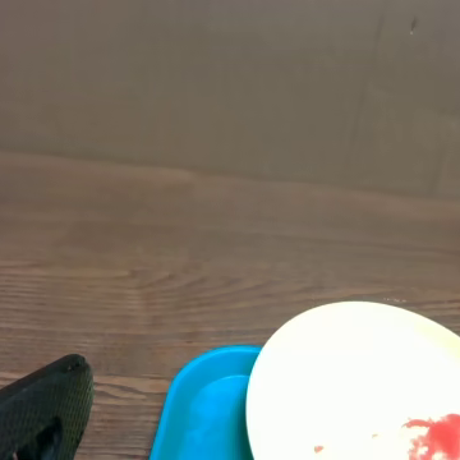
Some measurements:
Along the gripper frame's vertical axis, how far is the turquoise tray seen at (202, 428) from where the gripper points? Down 150 mm.
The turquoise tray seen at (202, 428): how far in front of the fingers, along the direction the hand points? Approx. 105 mm.
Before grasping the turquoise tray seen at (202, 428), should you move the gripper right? No
